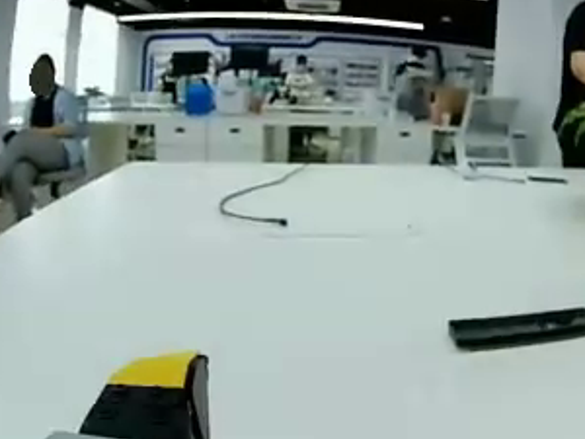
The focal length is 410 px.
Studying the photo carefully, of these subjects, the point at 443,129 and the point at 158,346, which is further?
the point at 443,129

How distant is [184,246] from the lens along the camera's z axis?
57.8cm

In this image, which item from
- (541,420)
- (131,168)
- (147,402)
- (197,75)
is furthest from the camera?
(197,75)

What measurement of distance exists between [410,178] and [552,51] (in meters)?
2.350

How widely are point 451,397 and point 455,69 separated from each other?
532.4 cm

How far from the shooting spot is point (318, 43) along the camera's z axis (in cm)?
491.3

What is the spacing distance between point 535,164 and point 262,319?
2856 millimetres

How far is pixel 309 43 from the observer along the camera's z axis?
16.160ft

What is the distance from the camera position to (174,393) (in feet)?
0.313

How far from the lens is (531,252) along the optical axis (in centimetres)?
51.6

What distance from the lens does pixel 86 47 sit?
446.7 cm

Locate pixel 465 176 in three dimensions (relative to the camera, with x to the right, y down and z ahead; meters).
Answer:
(0.451, -0.109, 1.010)

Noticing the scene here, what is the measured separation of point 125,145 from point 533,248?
3157mm

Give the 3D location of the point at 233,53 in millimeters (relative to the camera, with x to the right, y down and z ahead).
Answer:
(-849, -2017, 4918)

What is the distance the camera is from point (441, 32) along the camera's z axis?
15.564 feet

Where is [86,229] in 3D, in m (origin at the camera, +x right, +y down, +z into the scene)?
(-0.349, 0.027, 0.629)

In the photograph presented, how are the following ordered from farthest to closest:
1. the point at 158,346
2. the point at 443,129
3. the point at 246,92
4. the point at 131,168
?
the point at 246,92
the point at 443,129
the point at 131,168
the point at 158,346

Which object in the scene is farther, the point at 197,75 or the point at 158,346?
the point at 197,75

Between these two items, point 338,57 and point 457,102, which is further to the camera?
point 338,57

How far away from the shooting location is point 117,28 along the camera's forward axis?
5.094 m

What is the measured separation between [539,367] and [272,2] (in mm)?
5469

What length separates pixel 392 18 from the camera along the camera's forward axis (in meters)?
4.776

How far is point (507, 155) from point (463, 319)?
2552 millimetres
